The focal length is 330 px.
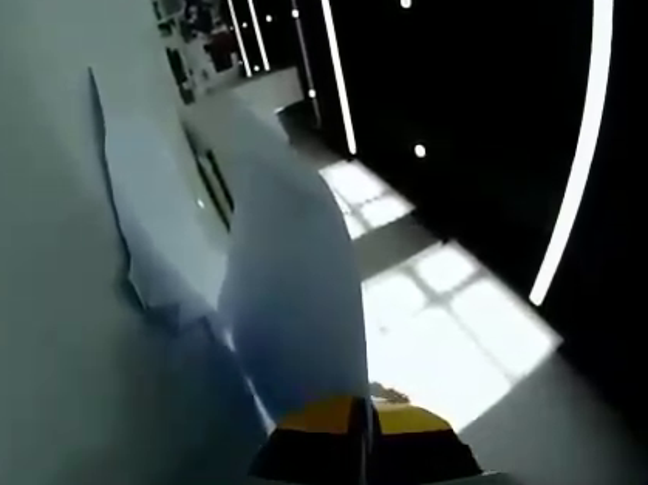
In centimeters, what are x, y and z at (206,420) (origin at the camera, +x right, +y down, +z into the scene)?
(-6.5, 9.4, 14.8)

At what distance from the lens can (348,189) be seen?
15.064 ft

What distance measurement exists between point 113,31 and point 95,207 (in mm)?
268

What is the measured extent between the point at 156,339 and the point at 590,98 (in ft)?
6.690

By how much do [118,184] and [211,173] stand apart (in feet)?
2.186

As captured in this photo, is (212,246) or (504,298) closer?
(212,246)

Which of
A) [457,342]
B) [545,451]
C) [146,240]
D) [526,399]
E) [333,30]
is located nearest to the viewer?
[146,240]

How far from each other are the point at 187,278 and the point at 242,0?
8.013 meters

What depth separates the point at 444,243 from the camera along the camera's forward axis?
11.351ft

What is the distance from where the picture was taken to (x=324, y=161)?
5346 millimetres

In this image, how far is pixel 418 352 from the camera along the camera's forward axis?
2575 millimetres

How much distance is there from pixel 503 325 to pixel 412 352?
88.1 cm

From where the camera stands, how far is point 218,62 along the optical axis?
569.7 centimetres

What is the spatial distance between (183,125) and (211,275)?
20.85 inches

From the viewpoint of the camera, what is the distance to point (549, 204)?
224.0 cm

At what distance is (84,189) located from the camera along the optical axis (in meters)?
0.125

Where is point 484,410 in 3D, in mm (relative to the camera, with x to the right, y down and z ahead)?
(1202, 1289, 2034)

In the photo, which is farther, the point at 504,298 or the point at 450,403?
the point at 504,298

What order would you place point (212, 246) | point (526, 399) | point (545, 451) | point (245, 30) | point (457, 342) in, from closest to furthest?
point (212, 246)
point (545, 451)
point (526, 399)
point (457, 342)
point (245, 30)

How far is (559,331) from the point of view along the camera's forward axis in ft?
7.603

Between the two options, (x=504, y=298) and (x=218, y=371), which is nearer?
(x=218, y=371)

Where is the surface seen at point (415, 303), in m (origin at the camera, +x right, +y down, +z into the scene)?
(0.857, 0.578, 2.962)

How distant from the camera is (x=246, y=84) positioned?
523.4cm
